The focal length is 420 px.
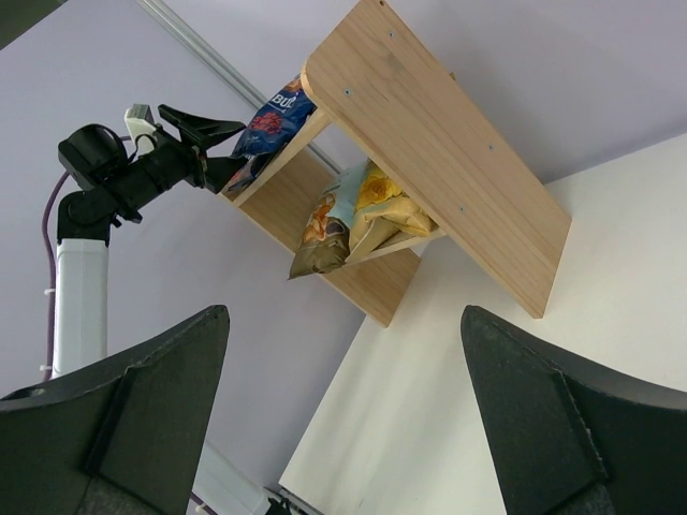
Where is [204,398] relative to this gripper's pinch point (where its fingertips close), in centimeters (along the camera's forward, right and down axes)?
(-2.3, -4.1, 2.2)

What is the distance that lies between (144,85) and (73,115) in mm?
161

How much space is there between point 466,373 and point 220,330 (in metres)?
0.589

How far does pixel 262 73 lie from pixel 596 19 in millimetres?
676

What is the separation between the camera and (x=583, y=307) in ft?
1.875

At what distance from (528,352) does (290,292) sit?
927 mm

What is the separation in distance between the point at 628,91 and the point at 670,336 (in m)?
0.395

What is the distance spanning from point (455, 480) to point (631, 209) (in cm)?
46.4

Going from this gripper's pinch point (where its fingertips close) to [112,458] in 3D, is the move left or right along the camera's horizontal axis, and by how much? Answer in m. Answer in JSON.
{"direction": "left", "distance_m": 0.042}

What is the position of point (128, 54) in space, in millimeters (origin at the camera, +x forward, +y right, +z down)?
(902, -477, -452)

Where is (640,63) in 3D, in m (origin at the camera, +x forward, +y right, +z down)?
(0.603, 0.424, -0.288)

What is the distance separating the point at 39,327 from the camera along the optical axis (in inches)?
29.41

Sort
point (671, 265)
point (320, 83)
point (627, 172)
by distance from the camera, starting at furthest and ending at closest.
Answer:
point (627, 172)
point (671, 265)
point (320, 83)

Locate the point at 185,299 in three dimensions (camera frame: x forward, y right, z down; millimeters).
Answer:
(881, -342, 79)

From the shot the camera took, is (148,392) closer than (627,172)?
Yes

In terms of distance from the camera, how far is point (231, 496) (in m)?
0.560

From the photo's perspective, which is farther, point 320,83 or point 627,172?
point 627,172

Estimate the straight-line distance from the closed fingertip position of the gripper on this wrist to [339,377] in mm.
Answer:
847

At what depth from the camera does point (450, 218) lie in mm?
551

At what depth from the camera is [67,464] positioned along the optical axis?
2.56 inches

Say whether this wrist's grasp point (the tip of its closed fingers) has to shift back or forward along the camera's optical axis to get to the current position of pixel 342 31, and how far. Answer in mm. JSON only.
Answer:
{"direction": "forward", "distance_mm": 356}

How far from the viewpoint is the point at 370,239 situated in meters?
0.647

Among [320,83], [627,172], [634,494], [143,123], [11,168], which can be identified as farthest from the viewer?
[11,168]

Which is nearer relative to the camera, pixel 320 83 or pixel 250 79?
pixel 320 83

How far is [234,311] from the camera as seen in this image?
3.050 ft

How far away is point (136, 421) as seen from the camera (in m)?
0.086

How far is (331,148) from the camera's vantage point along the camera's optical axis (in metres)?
1.025
